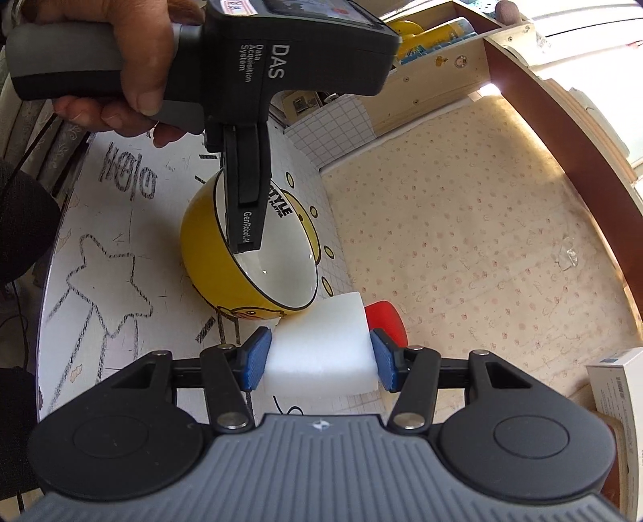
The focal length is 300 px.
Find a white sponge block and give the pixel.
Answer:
(321,345)

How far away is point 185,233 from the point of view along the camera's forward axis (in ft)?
0.579

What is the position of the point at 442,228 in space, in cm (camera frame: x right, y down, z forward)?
(20.2, -5.6, 47.6)

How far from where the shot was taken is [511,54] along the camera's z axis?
36.0 centimetres

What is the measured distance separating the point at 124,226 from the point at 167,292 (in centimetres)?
5.4

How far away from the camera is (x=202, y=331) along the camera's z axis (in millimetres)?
196

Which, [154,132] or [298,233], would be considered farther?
[298,233]

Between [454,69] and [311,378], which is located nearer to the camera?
[311,378]

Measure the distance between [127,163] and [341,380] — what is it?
8.22 inches

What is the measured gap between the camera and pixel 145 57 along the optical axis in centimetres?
8.2

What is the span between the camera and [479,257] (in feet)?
1.405

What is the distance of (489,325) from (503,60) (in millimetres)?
470

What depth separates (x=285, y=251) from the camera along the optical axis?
254 mm

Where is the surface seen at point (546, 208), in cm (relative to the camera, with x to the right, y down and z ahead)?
(36.8, -8.7, 38.7)

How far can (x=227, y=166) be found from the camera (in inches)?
4.56

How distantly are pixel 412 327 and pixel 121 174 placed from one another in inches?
17.10

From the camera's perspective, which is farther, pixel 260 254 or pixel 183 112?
pixel 260 254

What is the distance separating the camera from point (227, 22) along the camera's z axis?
0.075m
